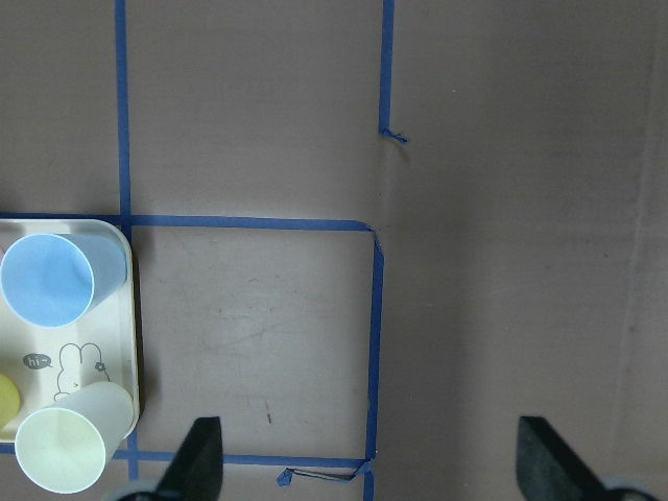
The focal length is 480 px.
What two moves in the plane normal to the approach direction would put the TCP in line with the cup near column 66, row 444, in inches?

Left 10.6 inches; down 6.1 inches.

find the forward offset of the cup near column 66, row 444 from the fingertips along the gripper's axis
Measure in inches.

Approximately 10.9 inches.

